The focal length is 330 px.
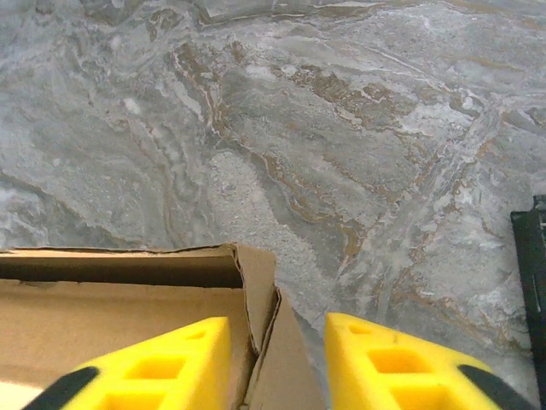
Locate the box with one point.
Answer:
(128,307)

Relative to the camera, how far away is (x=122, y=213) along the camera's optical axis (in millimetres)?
345

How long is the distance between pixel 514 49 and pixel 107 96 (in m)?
0.425

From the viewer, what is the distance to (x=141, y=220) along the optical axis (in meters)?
0.335

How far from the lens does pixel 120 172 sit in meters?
0.361

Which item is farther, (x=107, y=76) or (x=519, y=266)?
(x=107, y=76)

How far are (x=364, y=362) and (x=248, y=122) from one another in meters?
0.293

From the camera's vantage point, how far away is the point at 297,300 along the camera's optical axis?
0.268 metres

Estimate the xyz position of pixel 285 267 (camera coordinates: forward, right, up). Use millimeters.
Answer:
(279, 9, -52)

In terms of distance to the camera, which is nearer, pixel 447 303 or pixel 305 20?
pixel 447 303

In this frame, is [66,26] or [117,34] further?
[66,26]

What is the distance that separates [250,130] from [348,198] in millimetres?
120

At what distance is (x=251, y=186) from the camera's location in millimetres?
311

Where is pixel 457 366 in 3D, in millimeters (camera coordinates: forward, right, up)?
(63, 35, -31)

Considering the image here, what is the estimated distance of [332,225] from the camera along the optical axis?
0.279m

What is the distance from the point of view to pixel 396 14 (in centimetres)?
32.1

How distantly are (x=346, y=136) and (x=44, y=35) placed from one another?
18.60 inches

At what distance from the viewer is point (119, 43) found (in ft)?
1.392
